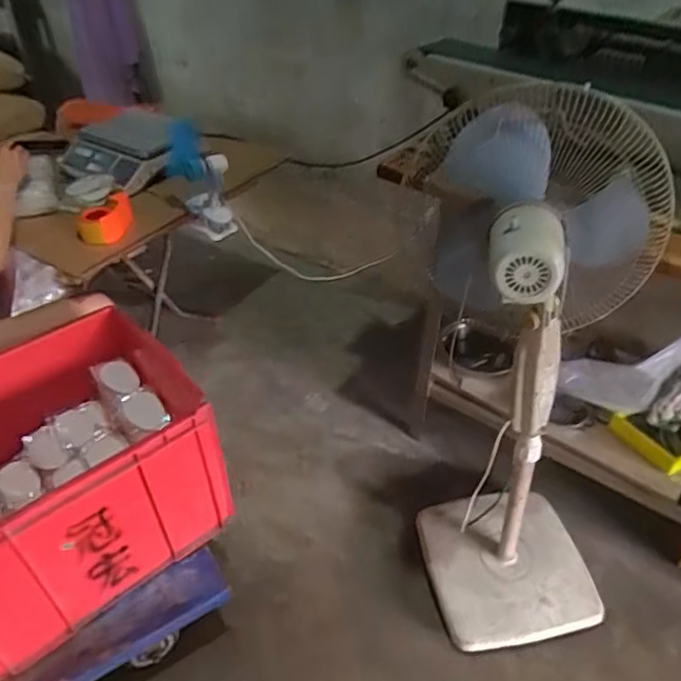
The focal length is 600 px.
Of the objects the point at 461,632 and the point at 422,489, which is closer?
the point at 461,632

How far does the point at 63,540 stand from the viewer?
3.411 feet

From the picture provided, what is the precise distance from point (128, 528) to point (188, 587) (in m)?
0.187

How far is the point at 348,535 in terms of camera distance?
1501mm

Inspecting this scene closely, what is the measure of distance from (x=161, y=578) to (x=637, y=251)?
107.8 centimetres

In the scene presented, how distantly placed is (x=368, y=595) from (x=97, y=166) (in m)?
1.324

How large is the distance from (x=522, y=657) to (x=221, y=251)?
1.618 meters

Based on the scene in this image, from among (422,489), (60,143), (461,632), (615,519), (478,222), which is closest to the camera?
(478,222)

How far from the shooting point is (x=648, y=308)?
1.549 meters

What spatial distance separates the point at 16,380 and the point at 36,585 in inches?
16.26

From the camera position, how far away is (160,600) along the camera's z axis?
1.190 m

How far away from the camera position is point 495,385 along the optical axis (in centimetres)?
151.2

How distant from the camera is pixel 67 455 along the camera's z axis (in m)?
1.279

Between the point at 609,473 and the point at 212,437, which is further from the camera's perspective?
the point at 609,473

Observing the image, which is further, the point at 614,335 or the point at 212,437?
the point at 614,335

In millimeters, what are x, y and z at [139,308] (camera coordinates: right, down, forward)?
(-676, -106, 2033)

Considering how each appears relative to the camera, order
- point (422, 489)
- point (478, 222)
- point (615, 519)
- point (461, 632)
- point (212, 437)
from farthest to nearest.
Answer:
point (422, 489) > point (615, 519) > point (461, 632) > point (212, 437) > point (478, 222)

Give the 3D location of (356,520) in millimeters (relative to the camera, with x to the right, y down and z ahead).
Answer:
(41, 461, 1532)

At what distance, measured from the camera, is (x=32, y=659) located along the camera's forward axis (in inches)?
43.32

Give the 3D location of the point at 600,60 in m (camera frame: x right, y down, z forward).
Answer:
(0.484, -0.521, 1.109)

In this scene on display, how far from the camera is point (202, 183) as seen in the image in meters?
1.439

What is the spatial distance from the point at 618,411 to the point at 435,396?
444 mm

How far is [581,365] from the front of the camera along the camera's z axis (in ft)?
4.501
